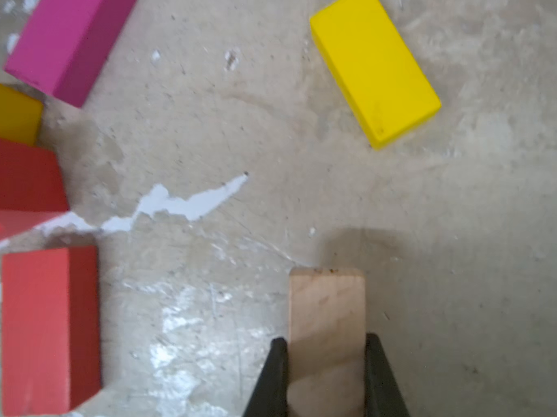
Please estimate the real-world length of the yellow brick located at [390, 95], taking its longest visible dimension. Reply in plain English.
The real-world length of the yellow brick located at [390, 95] comes to approximately 2 inches.
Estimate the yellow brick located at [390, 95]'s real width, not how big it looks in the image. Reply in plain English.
The yellow brick located at [390, 95] is approximately 1 inch in width.
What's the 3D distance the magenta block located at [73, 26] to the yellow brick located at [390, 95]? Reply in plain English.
Straight-line distance, the magenta block located at [73, 26] to the yellow brick located at [390, 95]: 6 inches.
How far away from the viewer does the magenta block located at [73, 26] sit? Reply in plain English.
From the viewpoint of this photo, the magenta block located at [73, 26] is 5 inches away.
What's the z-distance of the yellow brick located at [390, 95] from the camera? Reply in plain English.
From where the picture was taken, the yellow brick located at [390, 95] is about 4 inches away.
